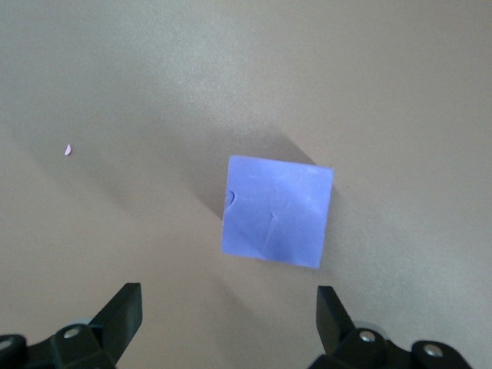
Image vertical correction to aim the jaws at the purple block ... up
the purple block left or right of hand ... right
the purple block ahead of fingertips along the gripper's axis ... 0.015 m
